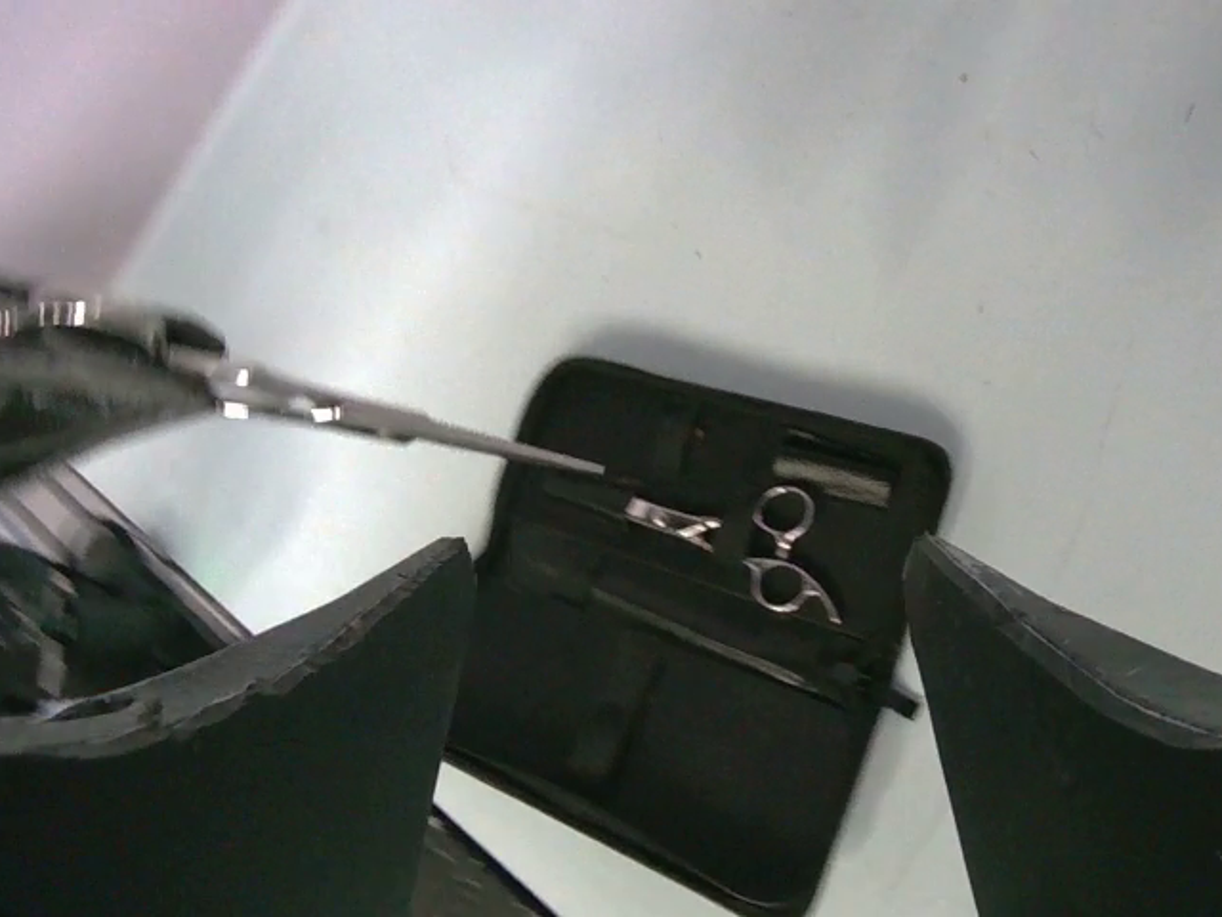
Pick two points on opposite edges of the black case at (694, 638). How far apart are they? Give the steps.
Actual size ≈ 20.9 cm
Edge pixels: (641, 860), (753, 400)
Size in the image = sqrt((753 - 641)^2 + (860 - 400)^2) = 473 px
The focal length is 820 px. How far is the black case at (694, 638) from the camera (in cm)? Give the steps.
Depth = focal length * actual size / size in the image = 820 * 20.9 / 473 = 36.2 cm
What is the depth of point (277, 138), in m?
0.592
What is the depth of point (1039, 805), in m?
0.093
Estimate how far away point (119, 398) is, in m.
0.180
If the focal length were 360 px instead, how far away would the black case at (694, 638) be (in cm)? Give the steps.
Depth = focal length * actual size / size in the image = 360 * 20.9 / 473 = 15.9 cm
